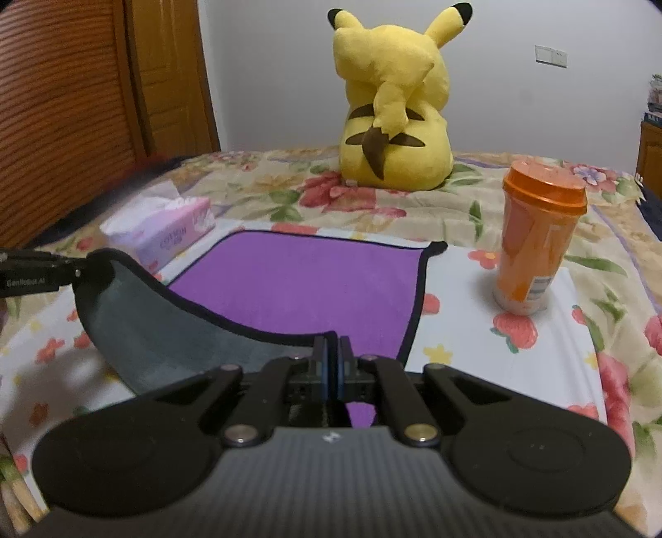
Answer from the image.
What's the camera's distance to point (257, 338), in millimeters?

I'd estimate 174 millimeters.

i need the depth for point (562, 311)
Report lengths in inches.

I'd estimate 10 inches.

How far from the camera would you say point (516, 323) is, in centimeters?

25 centimeters from the camera.

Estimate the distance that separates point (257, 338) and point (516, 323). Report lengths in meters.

Estimated: 0.23 meters.

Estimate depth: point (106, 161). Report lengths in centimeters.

Close to 70 centimeters.

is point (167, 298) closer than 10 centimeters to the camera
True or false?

False.

